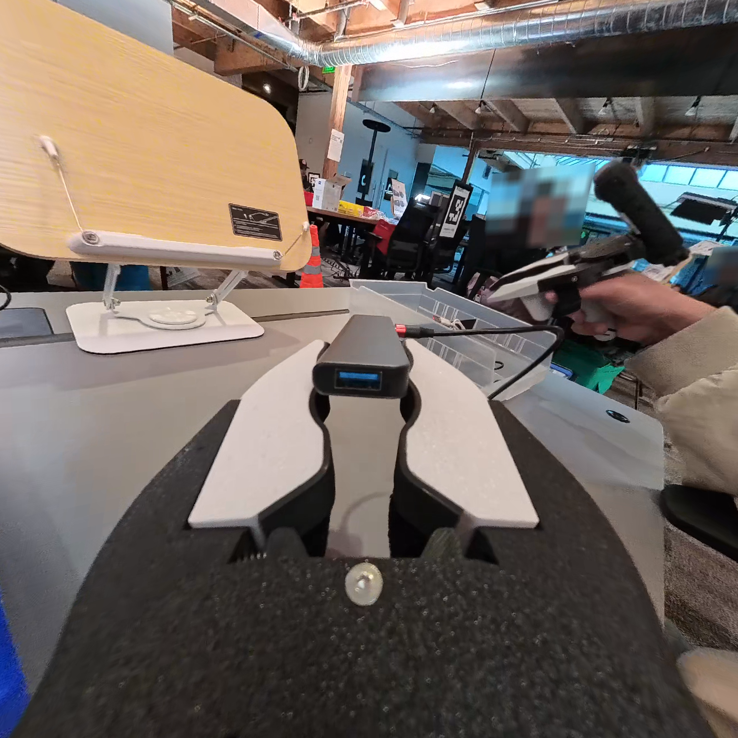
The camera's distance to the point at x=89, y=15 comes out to 4.07m.
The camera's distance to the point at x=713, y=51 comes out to 2.62m.
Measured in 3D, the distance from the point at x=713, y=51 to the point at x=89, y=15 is 7.03m.
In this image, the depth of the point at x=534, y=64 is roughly 3.47m.
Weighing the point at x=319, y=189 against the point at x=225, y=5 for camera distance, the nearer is the point at x=319, y=189.
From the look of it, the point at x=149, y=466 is 0.24m from the camera.
